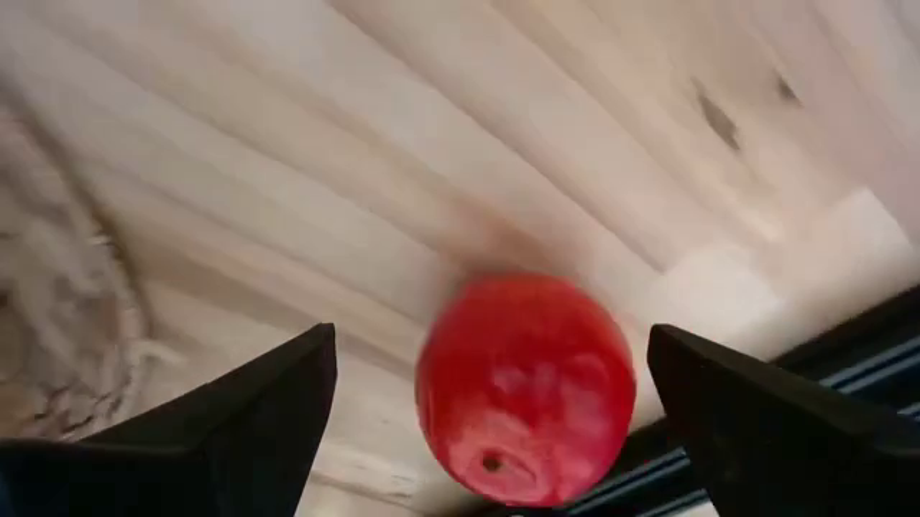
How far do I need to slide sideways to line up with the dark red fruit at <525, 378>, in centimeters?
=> 1.0 centimeters to the right
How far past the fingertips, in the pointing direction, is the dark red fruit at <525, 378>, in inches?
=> approx. 1.0 inches
